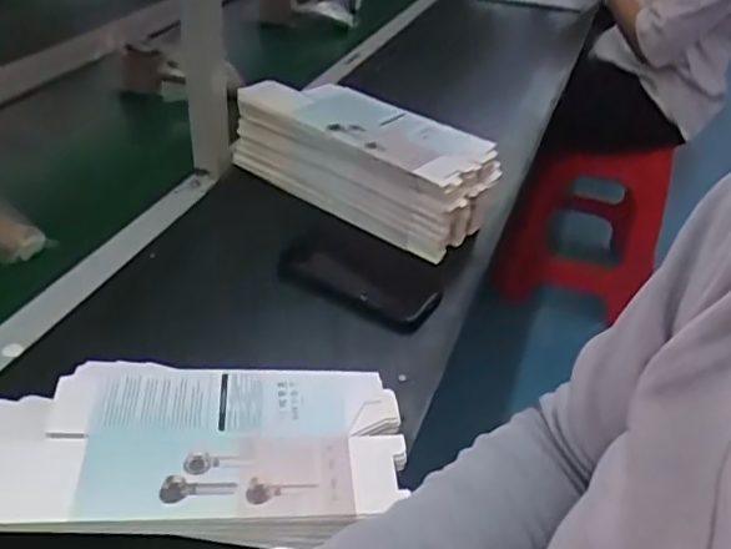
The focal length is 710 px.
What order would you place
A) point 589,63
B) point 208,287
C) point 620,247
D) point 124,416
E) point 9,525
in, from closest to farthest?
point 9,525 → point 124,416 → point 208,287 → point 589,63 → point 620,247

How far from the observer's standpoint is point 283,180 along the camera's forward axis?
2.557 ft

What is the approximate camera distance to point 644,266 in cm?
169.7

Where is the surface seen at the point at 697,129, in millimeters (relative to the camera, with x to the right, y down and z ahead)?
(736, -322, 1579)

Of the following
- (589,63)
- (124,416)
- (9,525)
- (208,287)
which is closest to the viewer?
(9,525)

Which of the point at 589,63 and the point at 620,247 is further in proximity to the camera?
the point at 620,247

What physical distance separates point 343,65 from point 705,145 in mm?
1009

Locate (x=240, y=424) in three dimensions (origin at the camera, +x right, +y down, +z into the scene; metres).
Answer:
(-0.081, 0.097, 0.461)

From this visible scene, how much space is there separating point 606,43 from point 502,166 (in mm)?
1095

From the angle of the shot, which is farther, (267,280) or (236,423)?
(267,280)

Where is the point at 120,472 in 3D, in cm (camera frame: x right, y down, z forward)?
(-14.4, 11.6, 42.0)

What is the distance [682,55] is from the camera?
1434 millimetres

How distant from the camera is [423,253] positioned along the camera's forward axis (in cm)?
71.0

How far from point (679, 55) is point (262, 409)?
130.0cm

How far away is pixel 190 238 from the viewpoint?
0.693 metres

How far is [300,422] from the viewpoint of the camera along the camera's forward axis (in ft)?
1.548

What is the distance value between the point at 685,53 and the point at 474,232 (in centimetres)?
94.7

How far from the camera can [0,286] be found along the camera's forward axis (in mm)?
676

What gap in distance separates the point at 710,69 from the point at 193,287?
4.090 ft

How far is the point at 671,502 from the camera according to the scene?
0.824 feet

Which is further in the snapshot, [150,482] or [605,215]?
[605,215]

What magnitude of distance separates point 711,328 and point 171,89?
0.820m

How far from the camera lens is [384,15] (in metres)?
1.288
